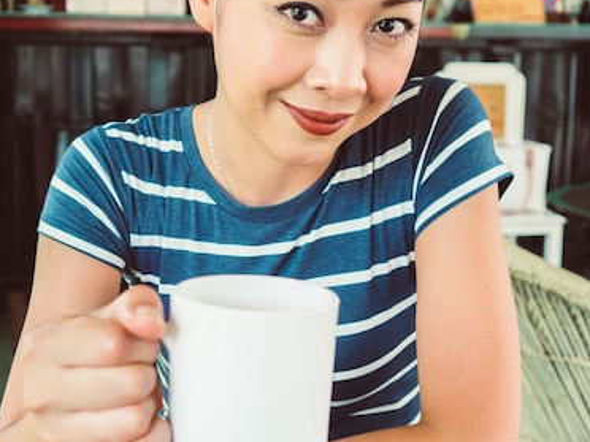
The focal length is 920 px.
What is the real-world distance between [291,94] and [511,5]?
351 centimetres

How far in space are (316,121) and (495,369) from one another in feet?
0.97

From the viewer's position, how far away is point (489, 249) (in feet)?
3.18

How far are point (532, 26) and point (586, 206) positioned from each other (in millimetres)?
1659

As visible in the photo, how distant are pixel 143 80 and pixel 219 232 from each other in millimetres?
2984

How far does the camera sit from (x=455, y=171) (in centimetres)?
102

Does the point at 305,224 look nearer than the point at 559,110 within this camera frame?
Yes

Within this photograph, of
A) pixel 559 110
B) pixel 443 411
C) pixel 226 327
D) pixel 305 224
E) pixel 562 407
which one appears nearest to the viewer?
pixel 226 327

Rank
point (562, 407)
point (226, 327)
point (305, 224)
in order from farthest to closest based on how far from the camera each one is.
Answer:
point (562, 407) → point (305, 224) → point (226, 327)

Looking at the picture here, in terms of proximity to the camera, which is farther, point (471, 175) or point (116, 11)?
point (116, 11)

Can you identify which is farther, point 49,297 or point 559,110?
point 559,110

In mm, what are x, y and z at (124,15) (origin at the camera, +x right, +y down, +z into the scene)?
(-695, -841, 3730)

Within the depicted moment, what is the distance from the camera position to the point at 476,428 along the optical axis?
0.87 meters

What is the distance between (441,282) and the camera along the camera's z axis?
3.14ft

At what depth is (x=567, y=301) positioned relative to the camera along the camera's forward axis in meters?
1.50

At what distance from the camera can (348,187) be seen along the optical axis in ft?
3.50

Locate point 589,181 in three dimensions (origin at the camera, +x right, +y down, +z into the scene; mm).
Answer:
(1473, -199, 4633)

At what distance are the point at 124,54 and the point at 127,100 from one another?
20 cm

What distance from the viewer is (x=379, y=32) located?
85 cm

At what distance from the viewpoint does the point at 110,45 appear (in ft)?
12.6

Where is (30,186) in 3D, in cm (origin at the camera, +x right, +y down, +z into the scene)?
(-112, -15, 388)

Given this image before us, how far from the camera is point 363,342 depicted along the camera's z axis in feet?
3.51

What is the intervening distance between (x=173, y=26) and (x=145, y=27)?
117 millimetres
